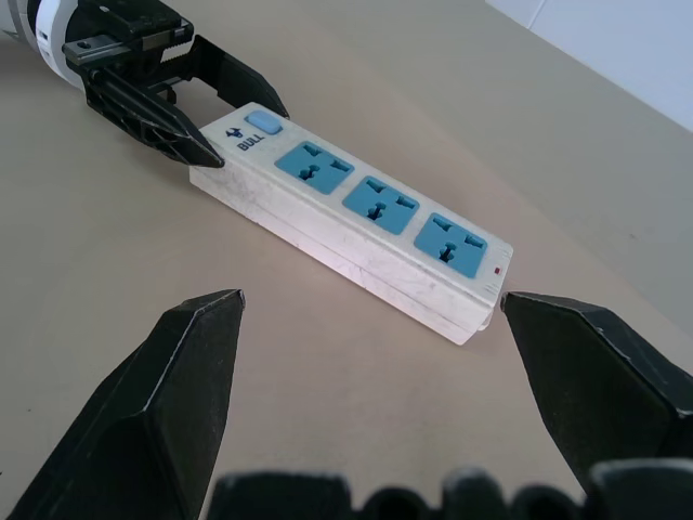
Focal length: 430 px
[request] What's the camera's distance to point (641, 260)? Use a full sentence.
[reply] The distance from the camera to point (641, 260) is 340 millimeters.
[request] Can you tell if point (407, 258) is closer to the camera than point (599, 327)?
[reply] no
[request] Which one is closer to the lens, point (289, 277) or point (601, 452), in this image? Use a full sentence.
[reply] Between point (601, 452) and point (289, 277), the nearer to the camera turns out to be point (601, 452).
